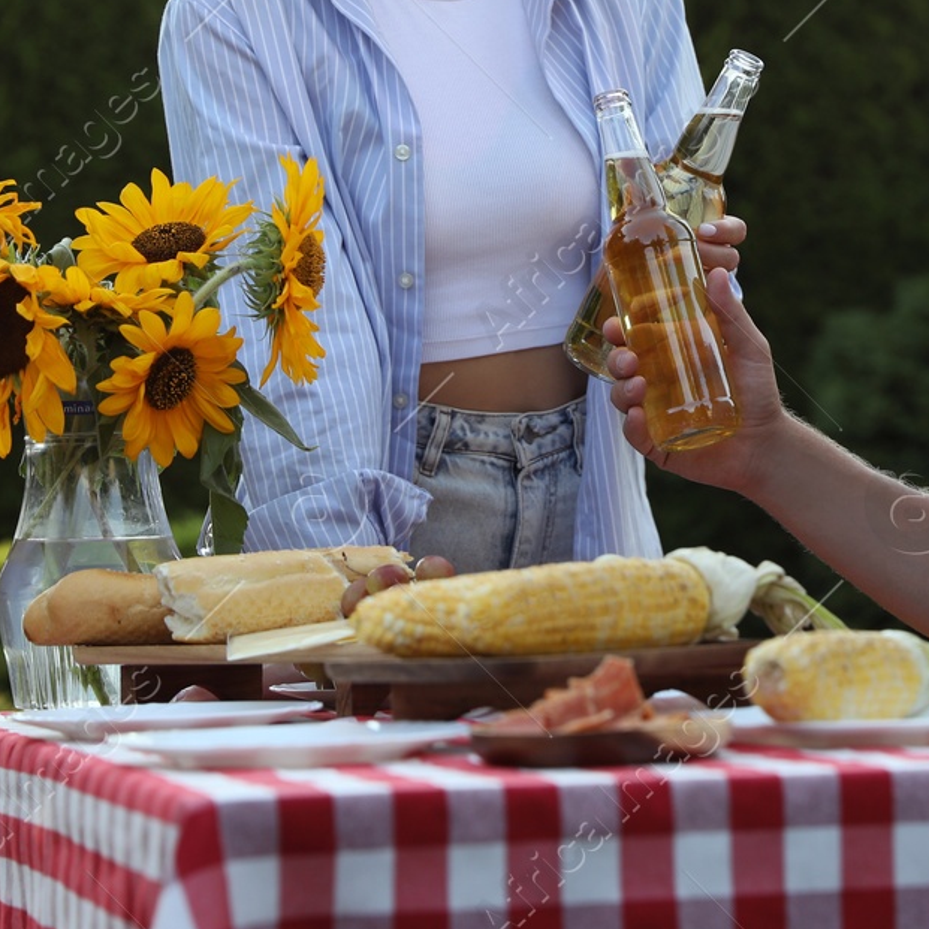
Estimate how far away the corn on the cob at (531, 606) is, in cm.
158.7
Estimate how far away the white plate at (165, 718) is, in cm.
173.2
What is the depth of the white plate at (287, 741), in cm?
145.6
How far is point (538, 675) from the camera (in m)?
1.585
